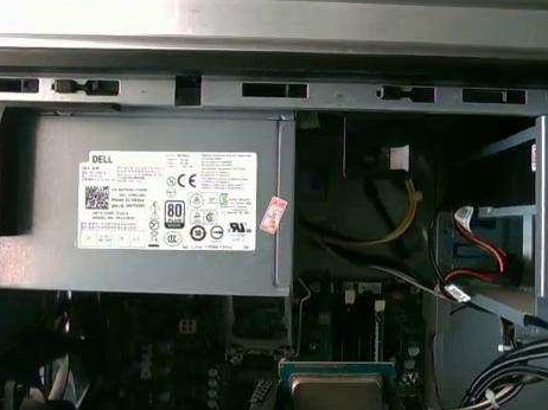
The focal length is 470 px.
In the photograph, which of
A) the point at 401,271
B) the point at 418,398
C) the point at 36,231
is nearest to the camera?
the point at 418,398

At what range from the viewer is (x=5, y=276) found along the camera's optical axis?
0.212 metres

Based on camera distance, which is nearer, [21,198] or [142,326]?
[21,198]

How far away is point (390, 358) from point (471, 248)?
0.101 meters

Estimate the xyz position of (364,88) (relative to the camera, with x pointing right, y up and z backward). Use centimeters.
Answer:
(3.8, 4.9, -19.5)

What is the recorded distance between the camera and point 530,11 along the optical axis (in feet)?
0.599

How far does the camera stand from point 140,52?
19.3 centimetres

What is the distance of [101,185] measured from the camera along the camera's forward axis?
0.690 feet

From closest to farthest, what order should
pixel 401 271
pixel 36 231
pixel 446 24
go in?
1. pixel 446 24
2. pixel 36 231
3. pixel 401 271

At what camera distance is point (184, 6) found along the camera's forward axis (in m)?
0.190

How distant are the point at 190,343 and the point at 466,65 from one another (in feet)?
0.863

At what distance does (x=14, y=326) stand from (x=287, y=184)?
0.168 m

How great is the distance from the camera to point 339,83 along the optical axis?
0.195m

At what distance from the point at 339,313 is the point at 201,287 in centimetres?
15.9

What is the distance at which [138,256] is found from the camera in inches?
8.19

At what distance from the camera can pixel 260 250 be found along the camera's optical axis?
0.204 metres

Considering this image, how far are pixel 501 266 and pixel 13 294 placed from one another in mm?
265

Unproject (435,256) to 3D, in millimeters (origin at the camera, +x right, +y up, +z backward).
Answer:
(122, -39, -345)

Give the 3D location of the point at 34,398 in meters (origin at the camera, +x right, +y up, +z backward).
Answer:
(-0.123, -0.100, -0.248)

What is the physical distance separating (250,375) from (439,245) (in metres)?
0.168

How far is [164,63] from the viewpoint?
0.196m

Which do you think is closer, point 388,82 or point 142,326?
point 388,82

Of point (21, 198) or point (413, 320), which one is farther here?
point (413, 320)
